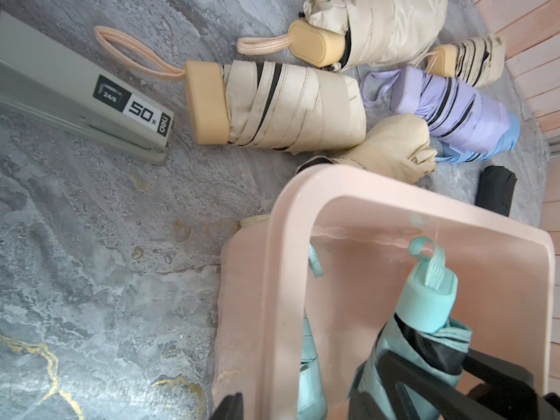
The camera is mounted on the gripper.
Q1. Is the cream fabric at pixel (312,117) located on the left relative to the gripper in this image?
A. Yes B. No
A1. B.

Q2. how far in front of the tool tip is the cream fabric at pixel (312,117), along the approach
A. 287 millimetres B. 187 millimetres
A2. B.

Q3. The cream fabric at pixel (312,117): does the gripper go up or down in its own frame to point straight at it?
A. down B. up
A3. B.

